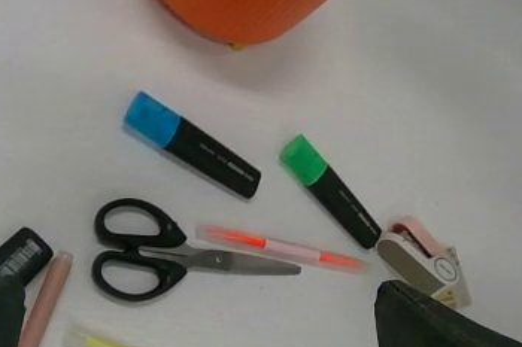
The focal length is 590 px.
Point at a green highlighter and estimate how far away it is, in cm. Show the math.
Pixel: (304, 161)
Edges: (288, 143), (375, 243)
Apparent size = sqrt((375 - 288)^2 + (243 - 143)^2) = 133 px
Physical size: about 10.6 cm
Depth = focal length * physical size / apparent size = 590 * 10.6 / 133 = 47.0 cm
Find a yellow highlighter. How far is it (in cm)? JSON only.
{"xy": [82, 340], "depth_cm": 33.4}
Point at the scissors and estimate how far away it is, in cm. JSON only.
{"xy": [169, 258], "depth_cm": 37.4}
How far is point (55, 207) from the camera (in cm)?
34.9
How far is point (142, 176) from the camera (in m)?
0.383
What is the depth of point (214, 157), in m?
0.399
